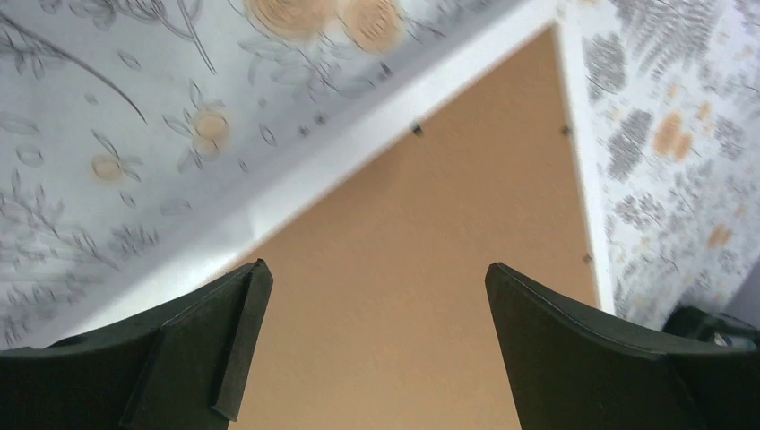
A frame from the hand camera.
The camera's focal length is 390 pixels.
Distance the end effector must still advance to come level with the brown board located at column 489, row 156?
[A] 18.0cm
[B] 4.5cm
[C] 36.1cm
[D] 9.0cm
[D]
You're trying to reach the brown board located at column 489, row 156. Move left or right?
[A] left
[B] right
[B]
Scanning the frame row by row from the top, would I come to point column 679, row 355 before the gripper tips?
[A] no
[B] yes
[A]
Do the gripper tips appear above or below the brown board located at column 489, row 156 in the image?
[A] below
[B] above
[A]
